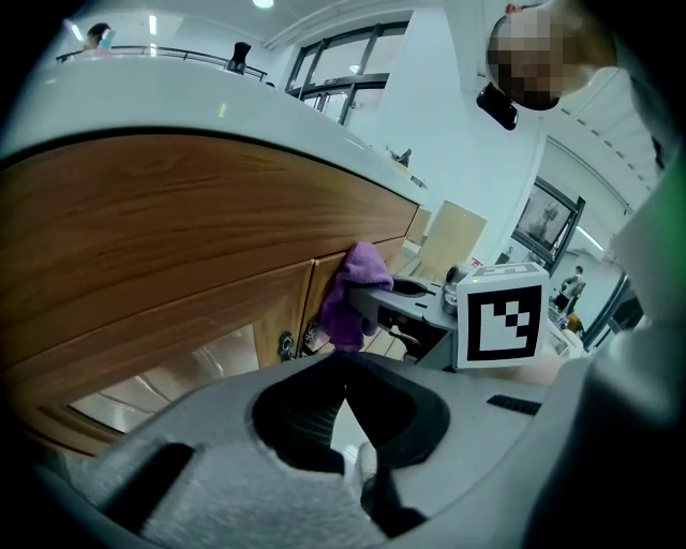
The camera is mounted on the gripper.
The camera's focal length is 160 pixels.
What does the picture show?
A fisheye view from a gripper shows a wooden cabinet with a pale top, a second gripper with a purple cloth and a white marker cube, and people in a bright room.
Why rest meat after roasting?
Resting lets the juices settle so less is lost when the meat is cut.
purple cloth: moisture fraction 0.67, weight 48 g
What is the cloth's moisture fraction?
0.67
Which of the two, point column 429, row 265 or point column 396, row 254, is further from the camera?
point column 429, row 265
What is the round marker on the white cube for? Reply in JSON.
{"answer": "The marker's purpose isn't shown, but it is square, not round: a black-and-white pattern like a tracking tag."}
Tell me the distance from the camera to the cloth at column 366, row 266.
169mm
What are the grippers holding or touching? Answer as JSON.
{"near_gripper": "nothing clearly visible in its jaws", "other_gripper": "purple cloth"}
